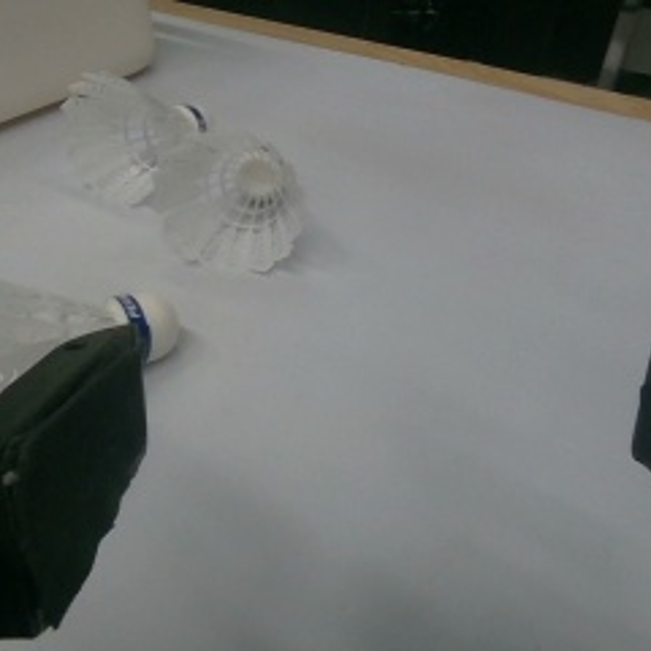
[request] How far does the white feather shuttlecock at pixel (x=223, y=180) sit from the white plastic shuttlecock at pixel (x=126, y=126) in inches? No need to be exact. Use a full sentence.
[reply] The Euclidean distance from the white plastic shuttlecock at pixel (x=126, y=126) to the white feather shuttlecock at pixel (x=223, y=180) measures 4 in.
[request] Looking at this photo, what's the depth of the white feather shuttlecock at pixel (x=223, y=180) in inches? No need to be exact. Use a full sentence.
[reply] In camera coordinates, the white feather shuttlecock at pixel (x=223, y=180) has a depth of 10 in.
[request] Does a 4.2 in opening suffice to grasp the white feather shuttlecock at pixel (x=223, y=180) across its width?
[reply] Yes
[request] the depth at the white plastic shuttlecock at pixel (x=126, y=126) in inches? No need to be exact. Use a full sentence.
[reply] Looking through the camera, the white plastic shuttlecock at pixel (x=126, y=126) is about 12 in away.
